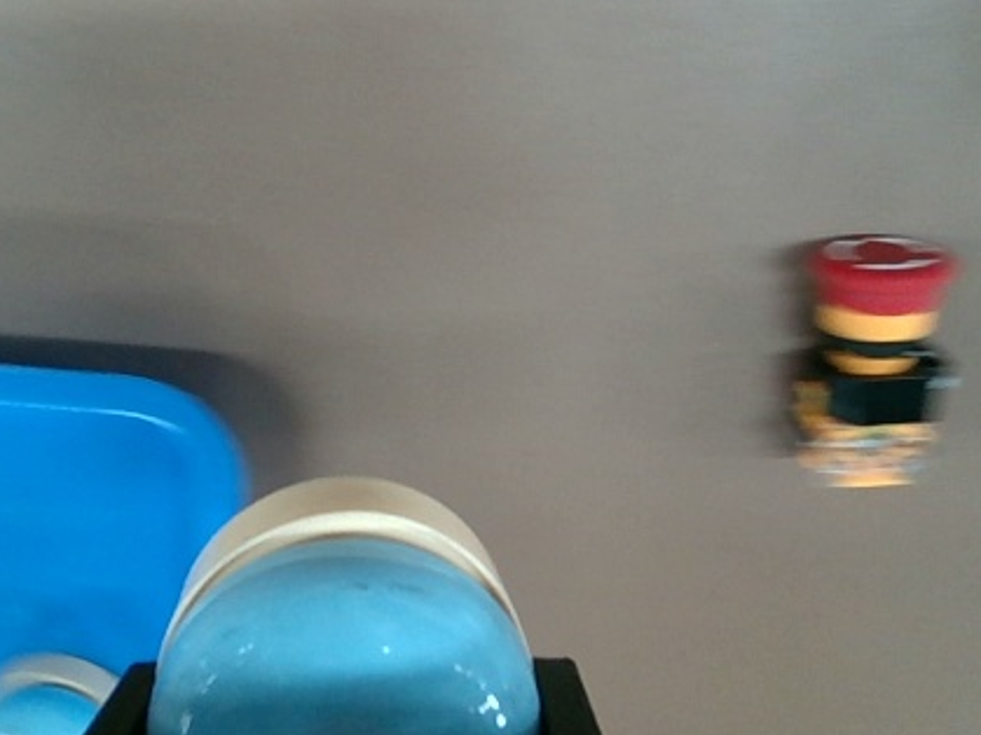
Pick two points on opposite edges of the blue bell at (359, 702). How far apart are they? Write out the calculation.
Actual span ≈ 5.6 cm
Endpoints: (151, 702), (539, 702)
Span in the image = 539 - 151 = 388 px
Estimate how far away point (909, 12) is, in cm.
26.5
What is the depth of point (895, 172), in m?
0.283
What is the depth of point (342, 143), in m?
0.288
